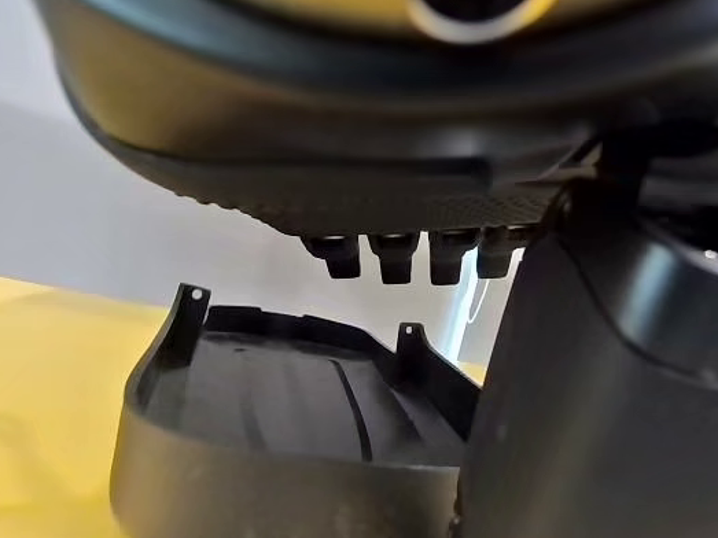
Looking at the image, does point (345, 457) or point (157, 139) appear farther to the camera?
point (345, 457)

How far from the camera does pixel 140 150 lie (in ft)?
0.23

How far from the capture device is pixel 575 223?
61 mm

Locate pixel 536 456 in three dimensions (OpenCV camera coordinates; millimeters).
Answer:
(28, 30, 63)

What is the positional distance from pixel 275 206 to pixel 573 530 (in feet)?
0.24

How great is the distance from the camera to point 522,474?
6.6 centimetres

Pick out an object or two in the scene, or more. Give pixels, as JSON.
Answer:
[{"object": "hollow shell", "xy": [287, 428]}]

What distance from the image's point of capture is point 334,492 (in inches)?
4.31

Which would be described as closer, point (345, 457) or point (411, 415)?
point (345, 457)

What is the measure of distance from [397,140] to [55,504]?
0.18 m

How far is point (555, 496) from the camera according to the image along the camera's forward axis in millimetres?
61

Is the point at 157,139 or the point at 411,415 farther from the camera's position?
the point at 411,415

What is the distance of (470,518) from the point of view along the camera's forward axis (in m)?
0.08

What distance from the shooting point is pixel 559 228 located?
6.3 centimetres

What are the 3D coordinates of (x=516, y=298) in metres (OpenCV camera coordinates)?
(0.028, 0.005, 0.071)

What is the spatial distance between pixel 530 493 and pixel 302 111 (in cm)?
6.7

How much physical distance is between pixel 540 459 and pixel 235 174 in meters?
0.07

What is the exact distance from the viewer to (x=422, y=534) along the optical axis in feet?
0.36
